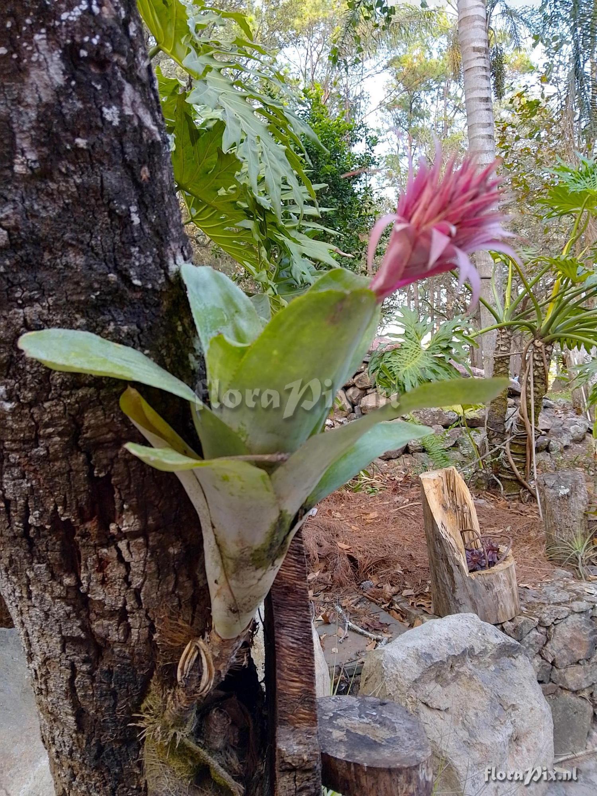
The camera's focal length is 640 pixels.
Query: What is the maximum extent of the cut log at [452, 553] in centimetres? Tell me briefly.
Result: Estimated 59.1cm.
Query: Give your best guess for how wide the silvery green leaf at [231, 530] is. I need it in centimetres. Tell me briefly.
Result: Maybe 9.3cm.
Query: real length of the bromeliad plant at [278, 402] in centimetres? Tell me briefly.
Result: It's 60.6cm long.
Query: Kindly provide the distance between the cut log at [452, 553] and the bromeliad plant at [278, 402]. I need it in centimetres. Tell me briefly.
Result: The distance is about 179.3cm.
